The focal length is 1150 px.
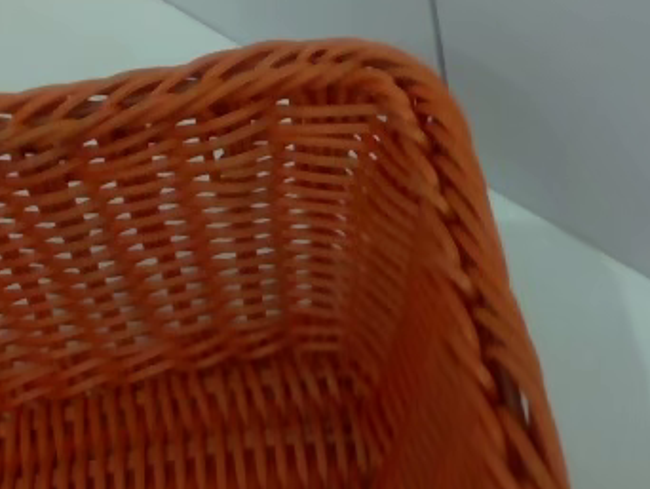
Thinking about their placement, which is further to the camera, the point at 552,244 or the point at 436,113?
the point at 552,244

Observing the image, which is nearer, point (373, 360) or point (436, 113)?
point (436, 113)

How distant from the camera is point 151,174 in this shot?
29.1cm

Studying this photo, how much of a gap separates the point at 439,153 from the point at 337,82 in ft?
0.114

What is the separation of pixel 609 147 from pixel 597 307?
0.160ft

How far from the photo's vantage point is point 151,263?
1.021 ft

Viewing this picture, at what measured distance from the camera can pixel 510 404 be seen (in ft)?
0.693

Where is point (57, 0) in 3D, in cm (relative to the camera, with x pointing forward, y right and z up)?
(49.3, -11.3, 10.2)

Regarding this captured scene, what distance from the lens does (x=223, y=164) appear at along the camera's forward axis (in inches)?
11.43

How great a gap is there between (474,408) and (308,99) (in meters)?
0.099

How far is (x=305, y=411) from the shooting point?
0.319 metres

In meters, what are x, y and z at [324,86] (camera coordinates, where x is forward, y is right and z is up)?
(0.277, 0.000, 0.038)

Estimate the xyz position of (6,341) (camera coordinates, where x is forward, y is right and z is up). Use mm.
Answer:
(327, -91, -28)

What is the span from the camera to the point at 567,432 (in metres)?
0.305

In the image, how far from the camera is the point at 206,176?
0.293 meters

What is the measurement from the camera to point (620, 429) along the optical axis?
0.303m

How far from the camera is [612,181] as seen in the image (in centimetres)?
31.9

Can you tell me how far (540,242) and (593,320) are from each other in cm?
3.4

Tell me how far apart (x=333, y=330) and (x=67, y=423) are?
0.083 m

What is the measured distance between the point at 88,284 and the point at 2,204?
33 mm
